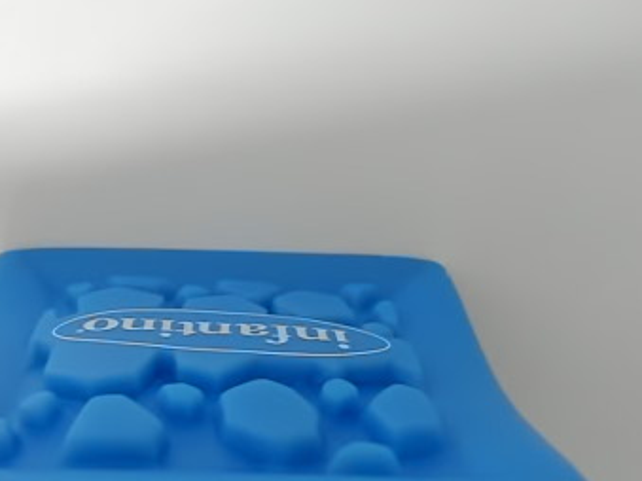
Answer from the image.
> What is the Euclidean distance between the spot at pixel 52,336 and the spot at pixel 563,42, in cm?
6.5 centimetres.
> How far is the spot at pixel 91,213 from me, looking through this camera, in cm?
11.1 centimetres.
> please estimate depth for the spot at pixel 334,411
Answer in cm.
8.2 centimetres.
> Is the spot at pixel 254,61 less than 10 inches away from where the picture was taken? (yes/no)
Yes.
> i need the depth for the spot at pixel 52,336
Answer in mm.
87 millimetres.
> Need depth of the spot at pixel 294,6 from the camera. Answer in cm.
10.6 centimetres.
